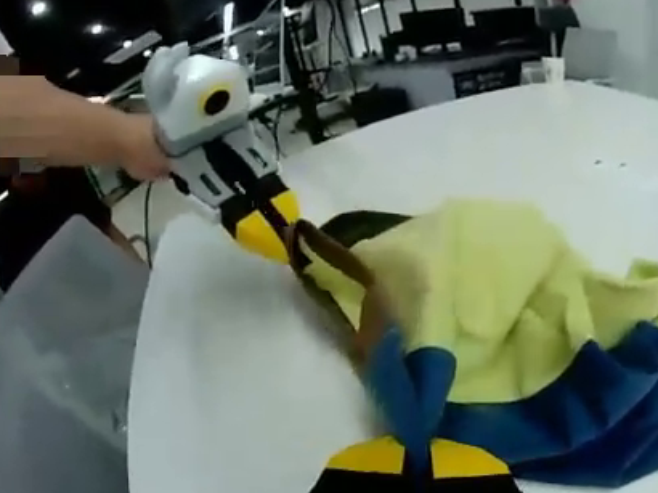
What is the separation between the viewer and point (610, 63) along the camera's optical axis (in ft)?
4.38

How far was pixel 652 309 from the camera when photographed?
116mm

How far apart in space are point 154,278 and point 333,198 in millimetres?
282

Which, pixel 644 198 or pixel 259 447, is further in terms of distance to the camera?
pixel 644 198

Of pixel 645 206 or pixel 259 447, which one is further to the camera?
pixel 645 206

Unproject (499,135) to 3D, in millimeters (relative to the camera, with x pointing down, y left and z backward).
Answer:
(-184, -260, -472)

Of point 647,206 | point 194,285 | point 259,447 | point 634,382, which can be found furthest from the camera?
point 194,285

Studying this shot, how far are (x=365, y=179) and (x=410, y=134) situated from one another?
19.5 cm

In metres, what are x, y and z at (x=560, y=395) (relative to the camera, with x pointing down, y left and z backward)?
(0.070, -0.106, -0.121)

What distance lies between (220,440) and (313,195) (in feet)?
1.13

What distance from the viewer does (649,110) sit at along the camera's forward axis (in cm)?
46.3

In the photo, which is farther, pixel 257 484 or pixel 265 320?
pixel 265 320

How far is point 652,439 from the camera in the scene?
0.09 meters

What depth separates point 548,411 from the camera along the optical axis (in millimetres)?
122

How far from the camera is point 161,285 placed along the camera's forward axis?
427 millimetres

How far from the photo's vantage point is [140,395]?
26.3 cm

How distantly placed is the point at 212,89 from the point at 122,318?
30.3cm

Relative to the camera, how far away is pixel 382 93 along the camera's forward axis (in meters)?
2.62

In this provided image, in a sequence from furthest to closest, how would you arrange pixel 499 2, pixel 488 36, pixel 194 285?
pixel 499 2, pixel 488 36, pixel 194 285

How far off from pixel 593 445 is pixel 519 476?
0.128ft

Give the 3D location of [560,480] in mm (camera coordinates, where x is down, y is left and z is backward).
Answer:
(109, -101, -102)

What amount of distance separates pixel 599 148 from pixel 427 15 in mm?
2644

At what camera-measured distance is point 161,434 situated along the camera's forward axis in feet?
0.71
